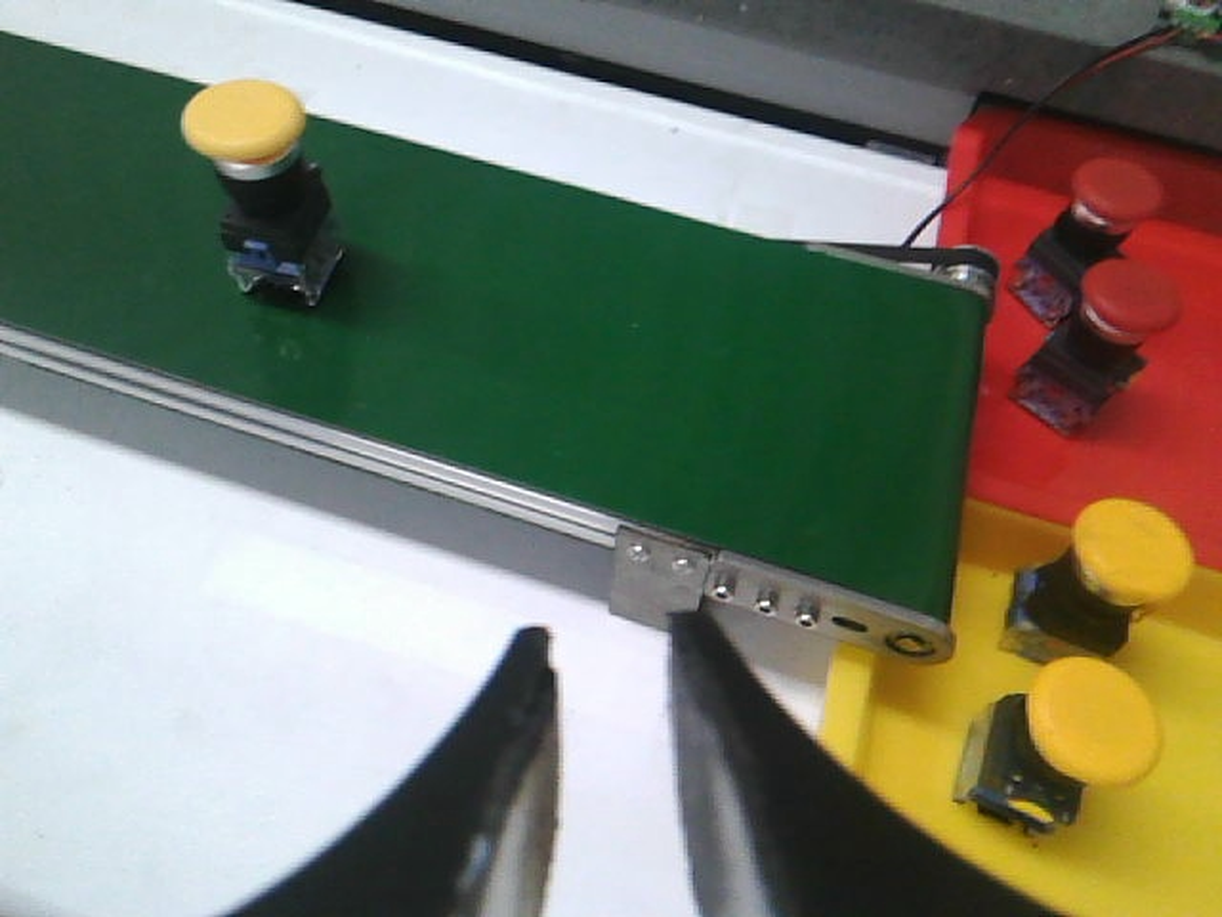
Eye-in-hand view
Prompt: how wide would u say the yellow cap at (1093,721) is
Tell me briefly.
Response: The estimated width of the yellow cap at (1093,721) is 3.7 centimetres.

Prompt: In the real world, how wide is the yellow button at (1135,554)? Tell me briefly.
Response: To grasp the yellow button at (1135,554), the gripper must open about 3.6 centimetres.

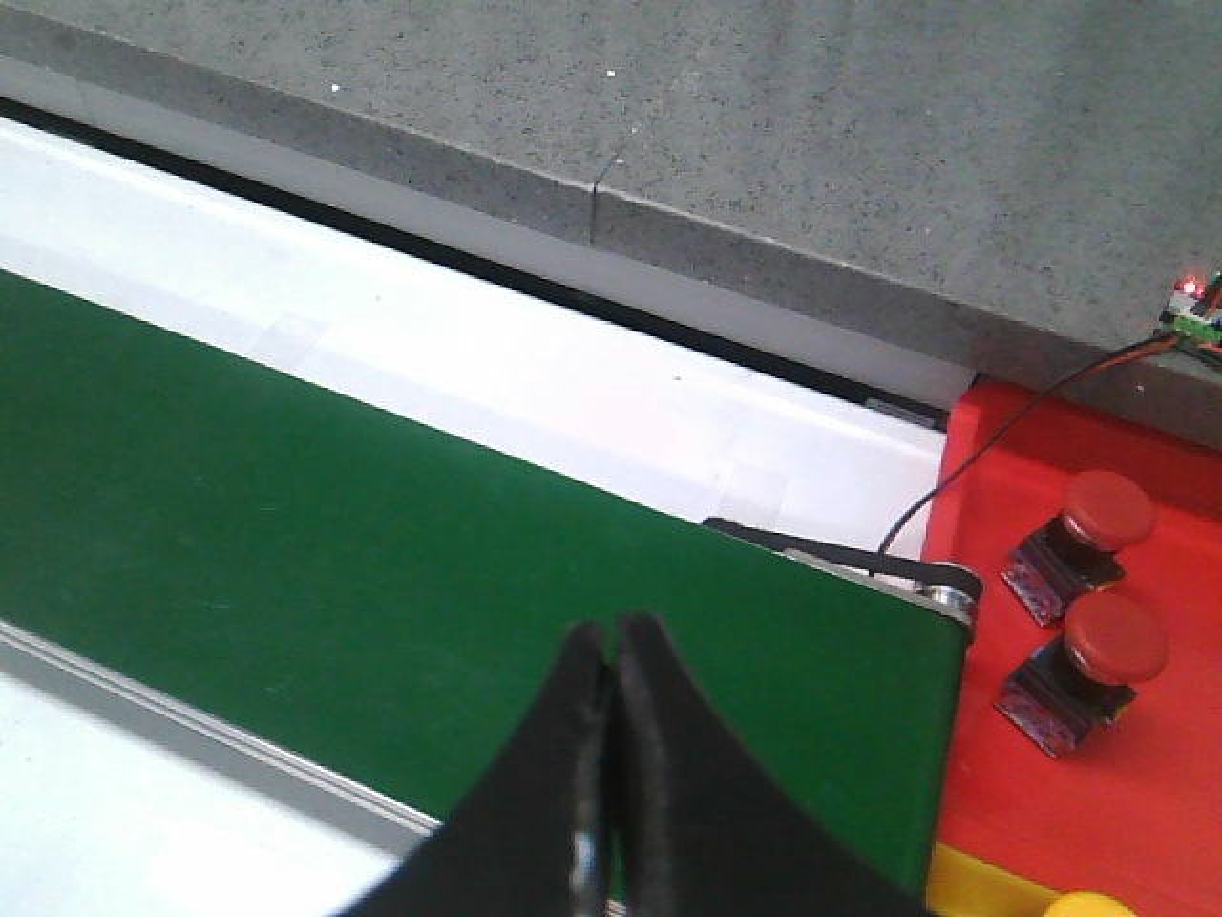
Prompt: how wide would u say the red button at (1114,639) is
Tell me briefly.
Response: The estimated width of the red button at (1114,639) is 3.7 centimetres.

